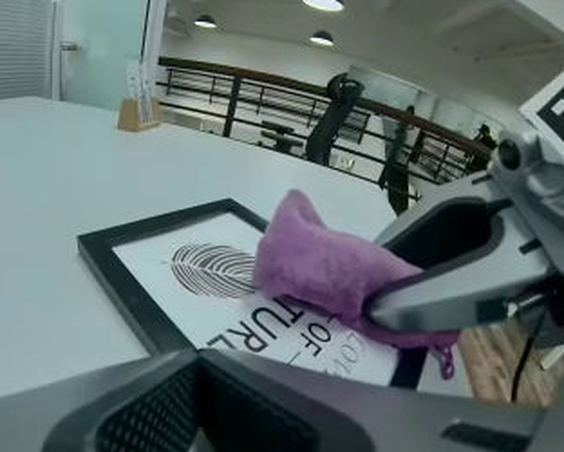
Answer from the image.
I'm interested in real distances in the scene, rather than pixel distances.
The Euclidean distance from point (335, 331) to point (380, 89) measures 539 cm.
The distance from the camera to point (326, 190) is 43 cm.
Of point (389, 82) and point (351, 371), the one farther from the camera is point (389, 82).
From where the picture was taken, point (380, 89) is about 464 cm away.
